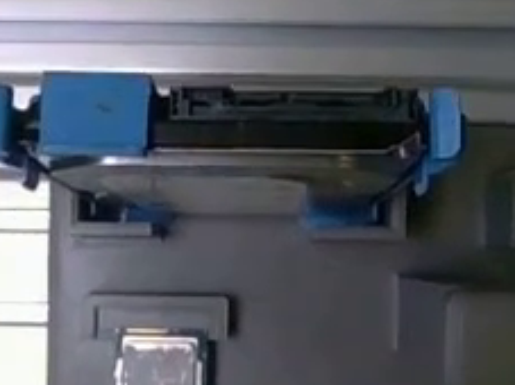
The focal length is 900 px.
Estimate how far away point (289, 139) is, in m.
0.217
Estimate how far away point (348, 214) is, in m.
0.330
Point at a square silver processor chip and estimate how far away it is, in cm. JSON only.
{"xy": [159, 368], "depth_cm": 35.5}
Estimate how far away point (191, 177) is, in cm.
24.9
